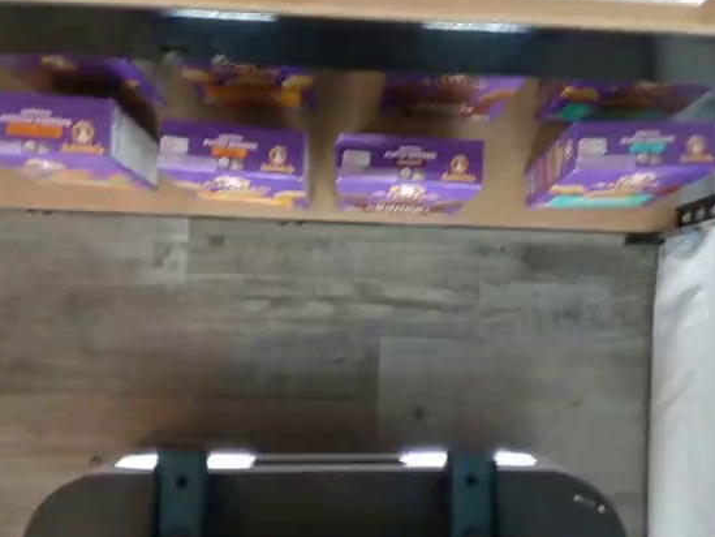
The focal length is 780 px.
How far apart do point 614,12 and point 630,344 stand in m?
0.788

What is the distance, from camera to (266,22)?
0.317m

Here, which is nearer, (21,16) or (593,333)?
(21,16)

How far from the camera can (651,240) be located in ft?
3.257

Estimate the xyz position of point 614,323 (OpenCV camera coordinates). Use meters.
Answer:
(0.328, 0.071, 1.009)

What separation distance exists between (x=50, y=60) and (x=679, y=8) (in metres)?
0.644

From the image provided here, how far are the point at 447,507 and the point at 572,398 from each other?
408mm

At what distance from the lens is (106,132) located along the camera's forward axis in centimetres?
73.3

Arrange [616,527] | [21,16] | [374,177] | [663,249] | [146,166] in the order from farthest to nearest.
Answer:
[663,249] > [146,166] > [374,177] > [616,527] > [21,16]

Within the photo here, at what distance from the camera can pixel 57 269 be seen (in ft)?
3.277

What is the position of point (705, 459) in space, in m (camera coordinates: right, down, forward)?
(0.421, 0.231, 0.959)

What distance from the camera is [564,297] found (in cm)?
101.0

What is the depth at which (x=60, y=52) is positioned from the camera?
33.5 centimetres

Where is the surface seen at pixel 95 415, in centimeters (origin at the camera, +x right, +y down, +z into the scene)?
(-32.9, 18.4, 99.1)

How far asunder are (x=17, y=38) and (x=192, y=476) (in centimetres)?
40.4

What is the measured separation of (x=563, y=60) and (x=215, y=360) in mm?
746

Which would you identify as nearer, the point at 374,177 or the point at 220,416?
the point at 374,177

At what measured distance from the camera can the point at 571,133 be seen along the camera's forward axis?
75.8 centimetres

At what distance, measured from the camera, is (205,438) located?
3.251ft

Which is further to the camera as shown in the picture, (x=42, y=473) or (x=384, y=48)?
(x=42, y=473)

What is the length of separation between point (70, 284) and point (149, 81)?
0.306 metres

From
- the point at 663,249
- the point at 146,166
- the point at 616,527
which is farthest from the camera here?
the point at 663,249

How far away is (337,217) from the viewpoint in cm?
94.1
